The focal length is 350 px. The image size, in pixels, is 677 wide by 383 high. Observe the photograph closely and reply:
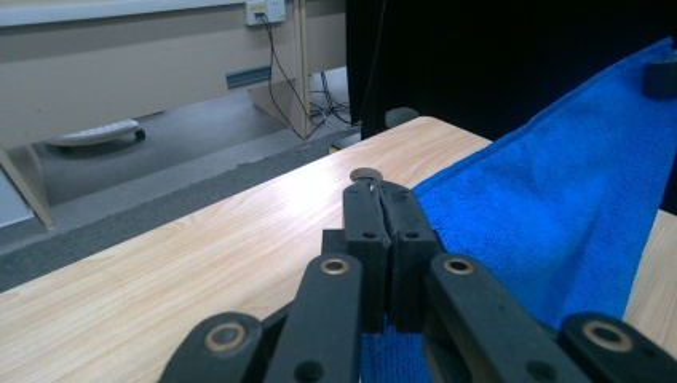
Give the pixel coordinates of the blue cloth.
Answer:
(559, 214)

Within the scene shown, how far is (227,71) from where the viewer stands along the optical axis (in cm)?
143.0

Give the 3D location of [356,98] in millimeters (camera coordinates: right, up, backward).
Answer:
(83, 441, -1635)

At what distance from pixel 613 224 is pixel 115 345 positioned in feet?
1.279

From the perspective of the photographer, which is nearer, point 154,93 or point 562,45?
point 562,45

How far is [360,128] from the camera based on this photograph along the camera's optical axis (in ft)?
6.200

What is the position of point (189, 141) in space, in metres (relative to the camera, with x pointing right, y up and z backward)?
(-0.767, 0.257, -1.768)

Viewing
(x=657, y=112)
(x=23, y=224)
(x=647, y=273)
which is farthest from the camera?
(x=23, y=224)

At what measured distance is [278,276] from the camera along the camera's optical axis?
370 millimetres

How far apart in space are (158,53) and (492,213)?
139.1 cm

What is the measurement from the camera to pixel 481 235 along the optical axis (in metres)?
0.165

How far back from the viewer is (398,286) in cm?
8.0

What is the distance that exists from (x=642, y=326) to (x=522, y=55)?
112.1cm

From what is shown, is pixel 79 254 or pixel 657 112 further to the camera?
pixel 79 254

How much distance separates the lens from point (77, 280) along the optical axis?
0.363m

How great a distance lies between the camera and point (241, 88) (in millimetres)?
1510

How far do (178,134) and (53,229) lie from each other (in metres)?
0.737

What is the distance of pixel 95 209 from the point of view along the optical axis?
1.341m
